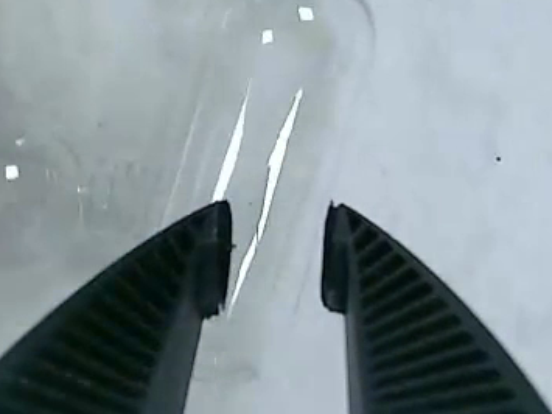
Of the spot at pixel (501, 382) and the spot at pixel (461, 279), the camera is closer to the spot at pixel (501, 382).
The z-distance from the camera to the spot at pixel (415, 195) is 19.5 centimetres.
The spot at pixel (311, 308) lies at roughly 19.7 centimetres from the camera.
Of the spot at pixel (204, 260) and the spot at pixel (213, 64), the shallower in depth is the spot at pixel (204, 260).
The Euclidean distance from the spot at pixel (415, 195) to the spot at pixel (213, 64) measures 6.7 centimetres.
